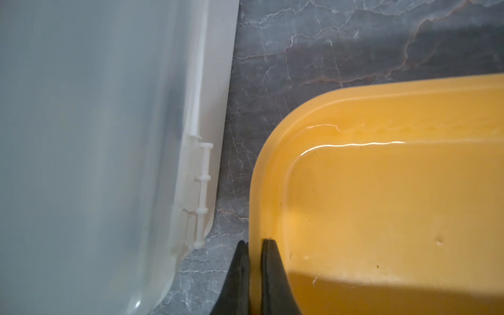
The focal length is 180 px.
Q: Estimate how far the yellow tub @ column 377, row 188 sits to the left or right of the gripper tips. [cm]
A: Roughly 9.0cm right for the yellow tub @ column 377, row 188.
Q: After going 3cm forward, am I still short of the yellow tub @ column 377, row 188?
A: yep
